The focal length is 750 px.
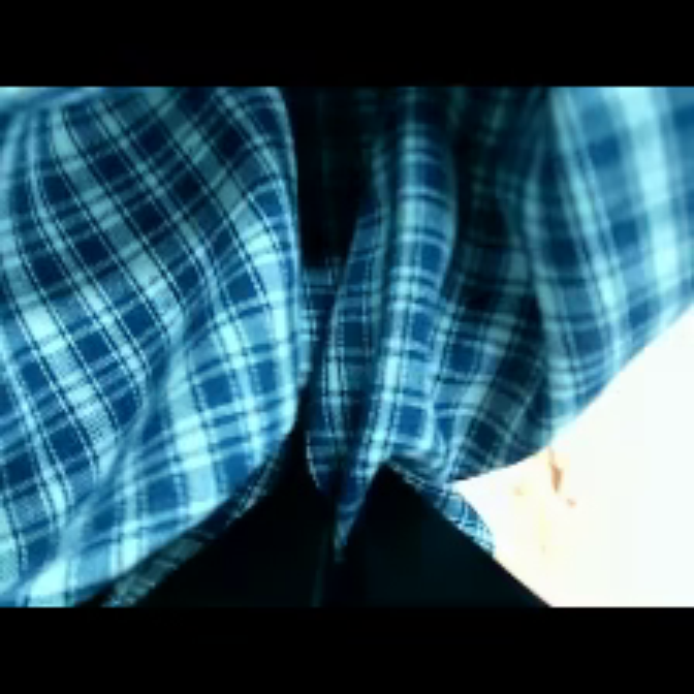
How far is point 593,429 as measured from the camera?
238 millimetres

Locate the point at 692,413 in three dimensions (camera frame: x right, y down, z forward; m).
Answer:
(0.123, 0.018, 0.249)

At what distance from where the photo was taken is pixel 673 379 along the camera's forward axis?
25.0cm

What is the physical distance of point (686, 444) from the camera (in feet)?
0.808

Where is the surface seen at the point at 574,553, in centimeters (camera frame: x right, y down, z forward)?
(7.8, 6.0, 23.0)

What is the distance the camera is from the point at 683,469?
0.801 ft

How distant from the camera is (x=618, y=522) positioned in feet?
0.771

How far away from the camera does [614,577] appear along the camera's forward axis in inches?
9.12

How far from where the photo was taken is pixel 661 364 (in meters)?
0.250

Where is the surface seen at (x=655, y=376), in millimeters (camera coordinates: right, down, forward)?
(110, 6, 248)

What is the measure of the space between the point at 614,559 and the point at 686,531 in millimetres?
28

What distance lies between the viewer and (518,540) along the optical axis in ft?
0.740

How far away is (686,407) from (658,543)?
4.7 cm

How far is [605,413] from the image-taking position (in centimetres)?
24.0
